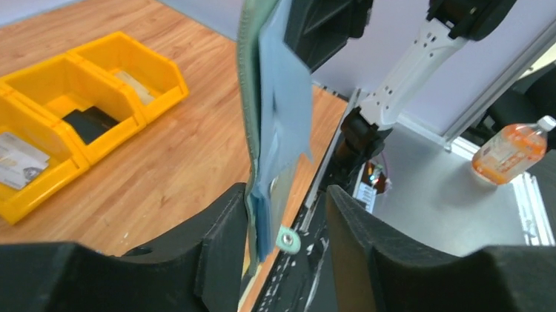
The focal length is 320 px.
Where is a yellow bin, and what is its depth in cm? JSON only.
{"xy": [144, 72], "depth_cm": 65.2}
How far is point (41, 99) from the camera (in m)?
0.545
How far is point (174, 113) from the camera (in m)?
0.645
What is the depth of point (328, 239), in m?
0.112
